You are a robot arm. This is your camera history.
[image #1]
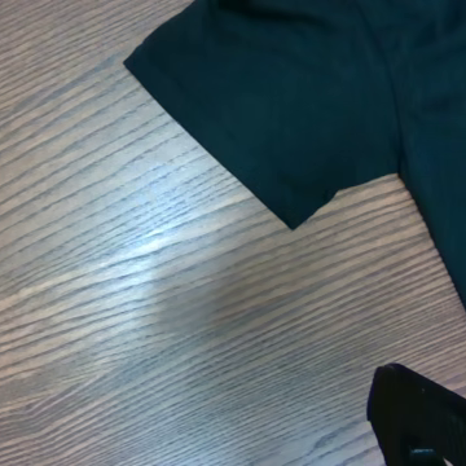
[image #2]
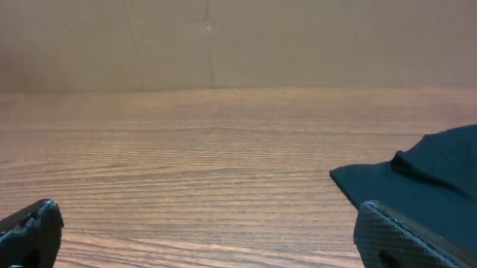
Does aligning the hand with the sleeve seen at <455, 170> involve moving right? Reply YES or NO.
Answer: YES
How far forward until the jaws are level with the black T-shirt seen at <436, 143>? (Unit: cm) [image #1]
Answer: 19.2 centimeters
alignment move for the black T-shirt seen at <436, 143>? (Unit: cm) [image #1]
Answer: right by 16.5 centimeters; up by 1.2 centimeters
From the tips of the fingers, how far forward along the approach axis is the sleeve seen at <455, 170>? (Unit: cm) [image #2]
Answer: 21.7 centimeters
